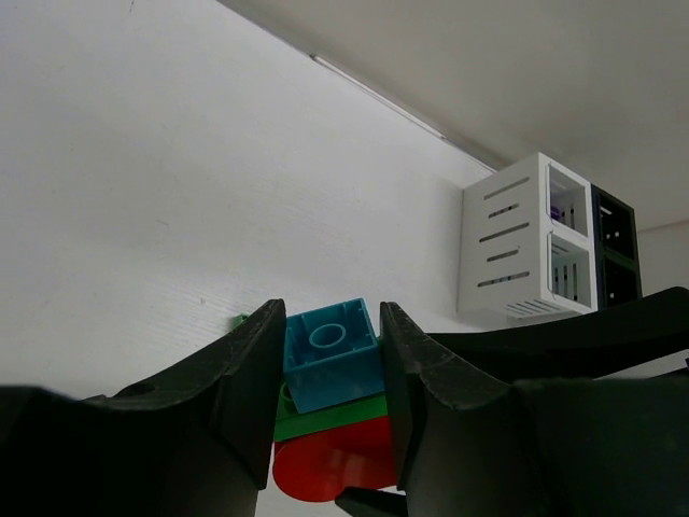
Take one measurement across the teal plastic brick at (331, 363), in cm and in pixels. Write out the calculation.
Actual span: about 3.3 cm
Endpoints: (317, 310), (342, 401)
Apparent span = sqrt((342 - 317)^2 + (401 - 310)^2) = 94 px
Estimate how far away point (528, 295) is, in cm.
47.1
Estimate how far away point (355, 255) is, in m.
0.50
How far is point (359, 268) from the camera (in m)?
0.50
